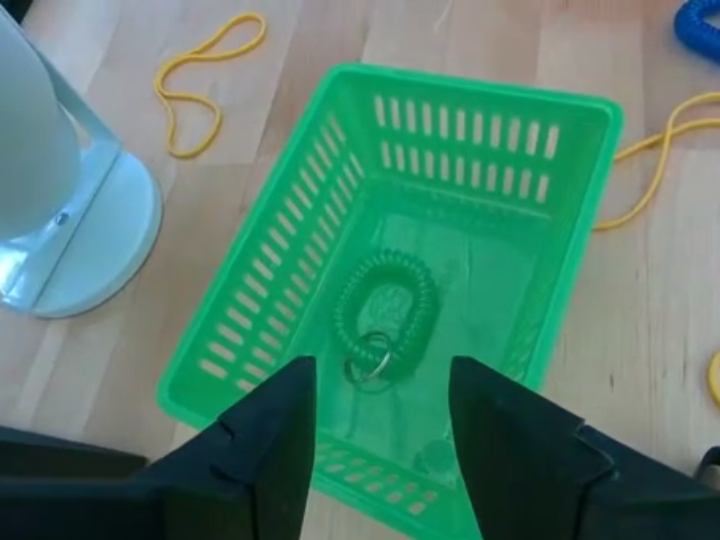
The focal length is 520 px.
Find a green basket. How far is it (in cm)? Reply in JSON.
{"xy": [296, 175], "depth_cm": 20.2}
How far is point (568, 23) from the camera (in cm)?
26.0
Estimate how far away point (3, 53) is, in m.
0.172
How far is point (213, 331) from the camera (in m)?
0.184
